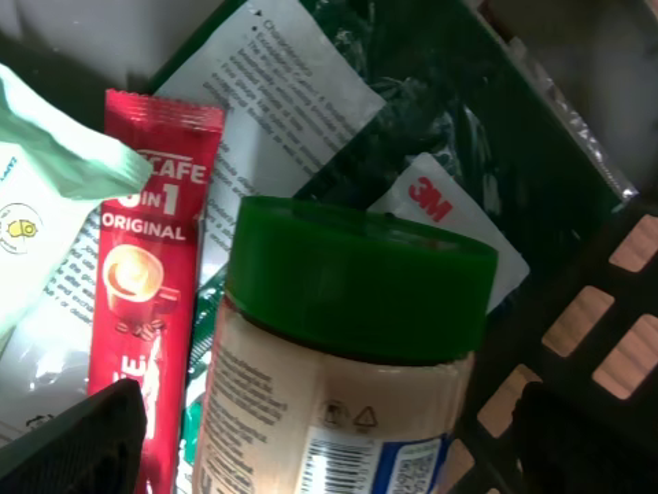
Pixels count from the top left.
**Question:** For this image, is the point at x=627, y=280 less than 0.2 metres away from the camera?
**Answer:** Yes

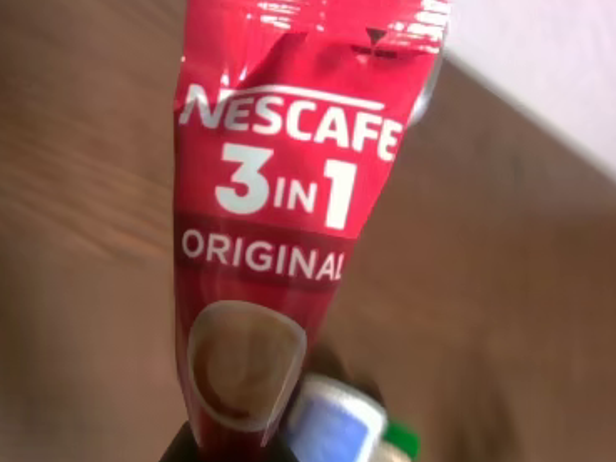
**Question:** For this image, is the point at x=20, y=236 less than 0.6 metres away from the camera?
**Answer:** Yes

